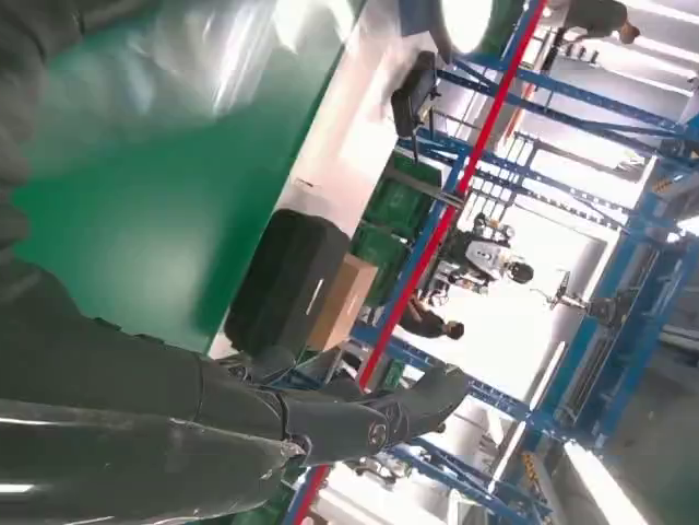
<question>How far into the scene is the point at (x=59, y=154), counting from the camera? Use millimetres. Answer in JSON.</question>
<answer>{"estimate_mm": 346}</answer>
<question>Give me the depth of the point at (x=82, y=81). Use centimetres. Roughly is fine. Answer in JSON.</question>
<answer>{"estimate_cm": 34}</answer>
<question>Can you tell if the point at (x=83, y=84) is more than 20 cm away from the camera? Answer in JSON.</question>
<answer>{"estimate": true}</answer>
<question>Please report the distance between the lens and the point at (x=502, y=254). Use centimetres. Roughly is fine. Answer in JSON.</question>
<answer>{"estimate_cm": 379}</answer>
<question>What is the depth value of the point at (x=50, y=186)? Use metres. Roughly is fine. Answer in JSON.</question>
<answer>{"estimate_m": 0.35}</answer>
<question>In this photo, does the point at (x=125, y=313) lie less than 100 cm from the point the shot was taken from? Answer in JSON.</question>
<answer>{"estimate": true}</answer>
